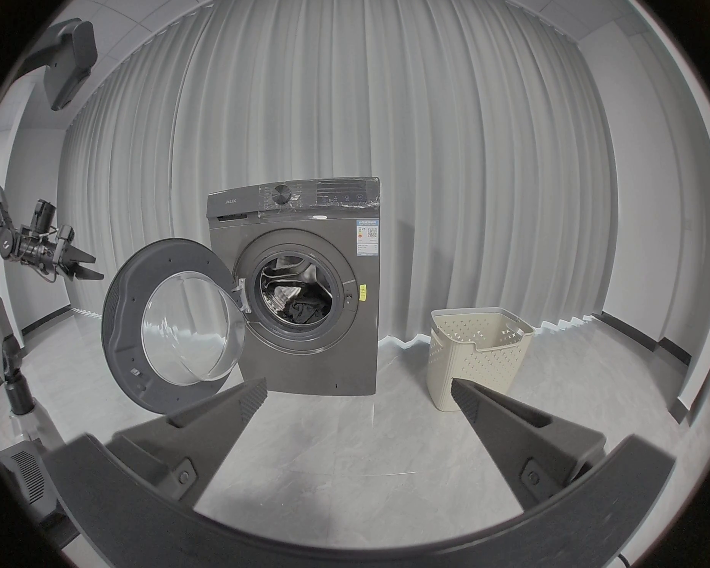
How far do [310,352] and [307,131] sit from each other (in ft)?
3.527

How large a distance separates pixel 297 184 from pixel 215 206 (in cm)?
29.8

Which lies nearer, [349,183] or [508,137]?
[349,183]

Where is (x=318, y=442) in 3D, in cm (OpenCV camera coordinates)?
(-12.4, 55.3, 57.0)

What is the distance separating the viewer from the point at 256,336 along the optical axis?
2.295 feet

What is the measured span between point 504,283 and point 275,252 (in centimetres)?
123.7

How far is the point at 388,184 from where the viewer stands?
92.4 cm

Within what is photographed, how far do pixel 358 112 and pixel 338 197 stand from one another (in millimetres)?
676

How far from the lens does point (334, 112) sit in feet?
2.659

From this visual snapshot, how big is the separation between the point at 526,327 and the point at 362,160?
1.050 metres

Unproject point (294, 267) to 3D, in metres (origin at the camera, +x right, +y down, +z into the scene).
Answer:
(-0.283, -0.076, 0.904)

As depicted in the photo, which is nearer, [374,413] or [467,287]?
[374,413]

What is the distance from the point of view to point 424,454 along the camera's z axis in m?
0.511

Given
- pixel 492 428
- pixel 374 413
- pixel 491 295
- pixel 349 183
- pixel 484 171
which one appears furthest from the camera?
pixel 491 295

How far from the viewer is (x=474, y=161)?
84.6 cm

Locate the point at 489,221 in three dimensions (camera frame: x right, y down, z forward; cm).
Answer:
(72.7, -33.6, 92.1)

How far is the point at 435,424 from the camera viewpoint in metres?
0.623

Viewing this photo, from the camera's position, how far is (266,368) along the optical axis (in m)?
0.743

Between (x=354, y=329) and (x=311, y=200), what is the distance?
44.3 cm

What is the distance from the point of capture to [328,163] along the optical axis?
0.922 m

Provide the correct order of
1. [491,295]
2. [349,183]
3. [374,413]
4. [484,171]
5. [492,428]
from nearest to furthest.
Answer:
[492,428] → [349,183] → [374,413] → [484,171] → [491,295]

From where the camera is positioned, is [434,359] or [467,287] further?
[467,287]

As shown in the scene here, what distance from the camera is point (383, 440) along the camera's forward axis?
0.580 m
